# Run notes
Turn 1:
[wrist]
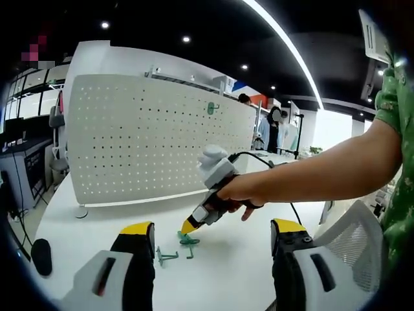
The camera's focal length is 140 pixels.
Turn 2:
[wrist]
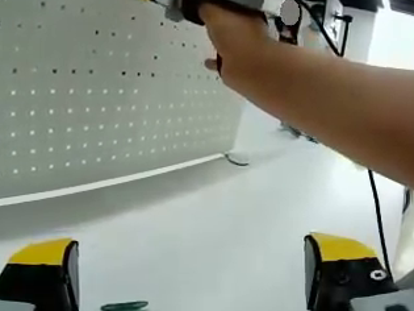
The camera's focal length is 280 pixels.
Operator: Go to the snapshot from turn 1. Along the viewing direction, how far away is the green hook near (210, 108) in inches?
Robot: 17.7
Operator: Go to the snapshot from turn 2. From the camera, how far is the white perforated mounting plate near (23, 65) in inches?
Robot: 9.9
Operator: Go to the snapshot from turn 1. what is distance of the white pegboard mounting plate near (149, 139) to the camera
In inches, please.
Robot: 14.0
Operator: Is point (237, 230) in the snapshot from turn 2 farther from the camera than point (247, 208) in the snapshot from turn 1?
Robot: yes
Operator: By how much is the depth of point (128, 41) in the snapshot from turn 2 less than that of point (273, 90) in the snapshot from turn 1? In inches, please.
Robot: 153.0
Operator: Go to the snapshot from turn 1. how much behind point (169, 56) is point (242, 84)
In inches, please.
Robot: 58.4
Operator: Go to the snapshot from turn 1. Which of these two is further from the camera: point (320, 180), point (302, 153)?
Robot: point (302, 153)
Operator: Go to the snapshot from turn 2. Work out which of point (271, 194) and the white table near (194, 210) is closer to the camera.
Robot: white table near (194, 210)
